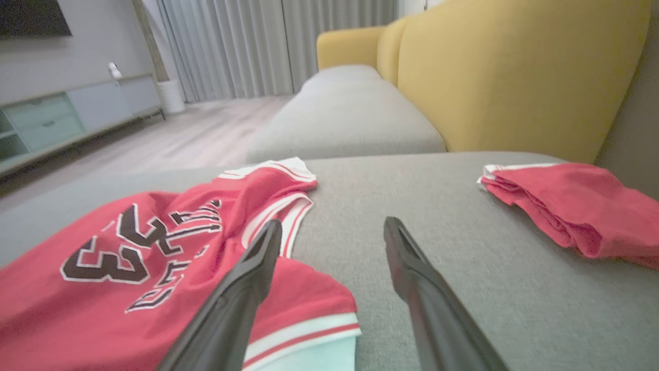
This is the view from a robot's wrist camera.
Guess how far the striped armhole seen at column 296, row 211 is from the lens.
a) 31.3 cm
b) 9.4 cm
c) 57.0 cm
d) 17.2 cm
a
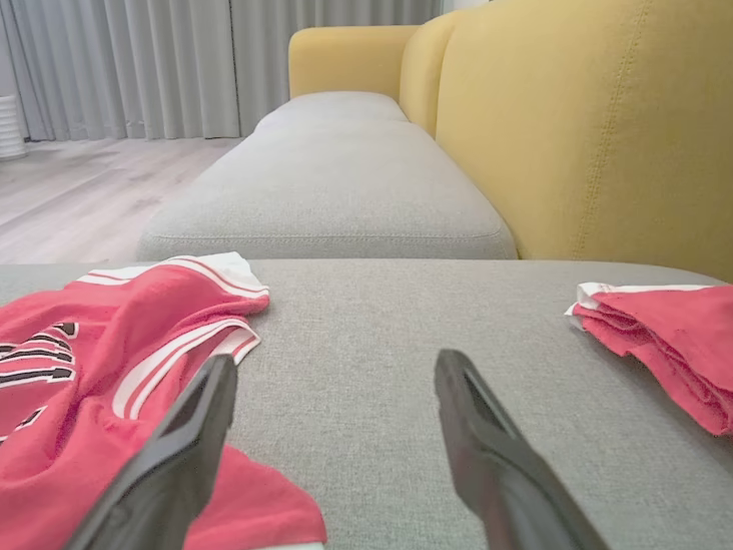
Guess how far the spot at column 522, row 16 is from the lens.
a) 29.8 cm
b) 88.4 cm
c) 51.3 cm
b
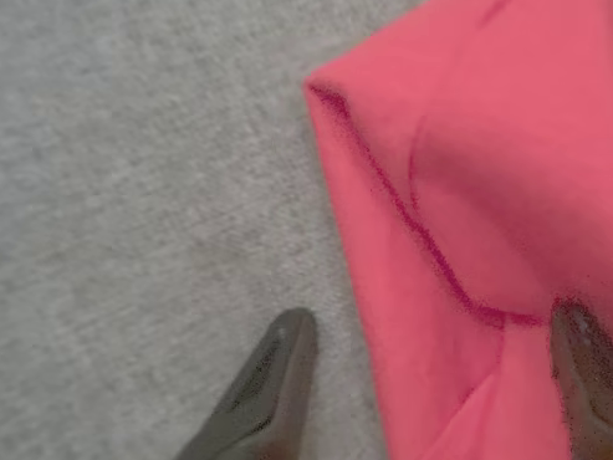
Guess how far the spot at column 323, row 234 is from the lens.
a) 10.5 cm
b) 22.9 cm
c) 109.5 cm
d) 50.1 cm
a
